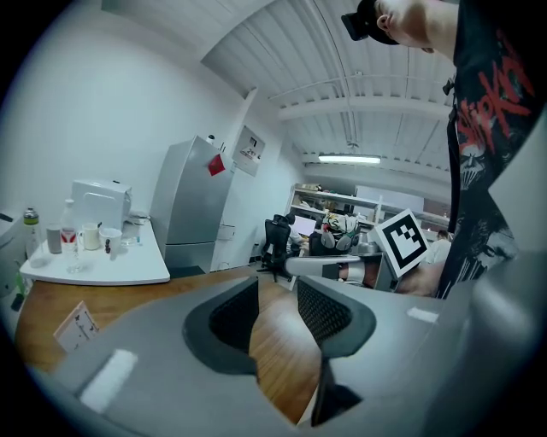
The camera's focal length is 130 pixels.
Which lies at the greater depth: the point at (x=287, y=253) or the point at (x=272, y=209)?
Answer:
The point at (x=272, y=209).
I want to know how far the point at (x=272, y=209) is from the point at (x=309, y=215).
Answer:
3.9 ft.
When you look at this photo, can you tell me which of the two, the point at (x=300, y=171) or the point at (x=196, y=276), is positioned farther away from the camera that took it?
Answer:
The point at (x=300, y=171).
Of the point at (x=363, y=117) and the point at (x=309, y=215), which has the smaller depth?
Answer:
The point at (x=363, y=117).
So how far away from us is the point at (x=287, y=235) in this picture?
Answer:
6.6 ft.
